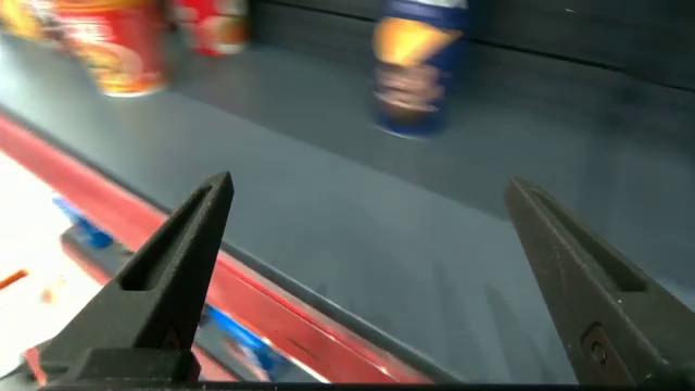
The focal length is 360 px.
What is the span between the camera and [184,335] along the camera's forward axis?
84 millimetres

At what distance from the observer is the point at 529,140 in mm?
349

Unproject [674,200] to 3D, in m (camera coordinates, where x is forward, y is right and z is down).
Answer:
(0.295, 0.280, 0.005)

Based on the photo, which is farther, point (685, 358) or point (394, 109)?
point (394, 109)

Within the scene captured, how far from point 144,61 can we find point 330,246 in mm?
305

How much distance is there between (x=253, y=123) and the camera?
0.37 meters

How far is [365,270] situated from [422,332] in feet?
0.18

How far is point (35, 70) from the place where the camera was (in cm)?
46.1

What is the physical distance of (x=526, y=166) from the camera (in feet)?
1.05

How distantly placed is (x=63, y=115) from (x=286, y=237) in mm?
311

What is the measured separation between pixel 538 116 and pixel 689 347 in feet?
1.19

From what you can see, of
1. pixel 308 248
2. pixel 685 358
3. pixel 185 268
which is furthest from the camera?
pixel 308 248

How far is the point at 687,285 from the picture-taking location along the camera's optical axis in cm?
24.1

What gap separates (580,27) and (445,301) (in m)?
0.31

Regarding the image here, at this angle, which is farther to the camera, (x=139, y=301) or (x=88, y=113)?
(x=88, y=113)

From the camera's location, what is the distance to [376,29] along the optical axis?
44.0 cm

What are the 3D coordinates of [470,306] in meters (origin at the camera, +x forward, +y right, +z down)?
(0.229, 0.082, 0.073)

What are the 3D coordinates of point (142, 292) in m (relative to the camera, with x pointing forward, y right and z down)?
(0.074, -0.042, 0.021)

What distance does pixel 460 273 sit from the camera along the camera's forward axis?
0.807 feet

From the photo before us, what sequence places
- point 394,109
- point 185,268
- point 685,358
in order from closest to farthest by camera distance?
point 685,358 → point 185,268 → point 394,109

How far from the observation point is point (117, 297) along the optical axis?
0.238 ft

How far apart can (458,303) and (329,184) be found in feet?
0.46

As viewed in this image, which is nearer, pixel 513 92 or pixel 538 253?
pixel 538 253
